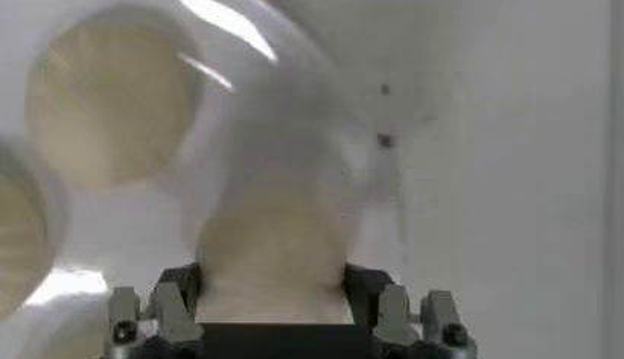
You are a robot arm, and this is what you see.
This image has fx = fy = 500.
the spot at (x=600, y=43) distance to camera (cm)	34
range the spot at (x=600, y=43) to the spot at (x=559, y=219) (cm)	12
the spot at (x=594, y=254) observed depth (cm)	35
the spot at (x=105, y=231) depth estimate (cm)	28
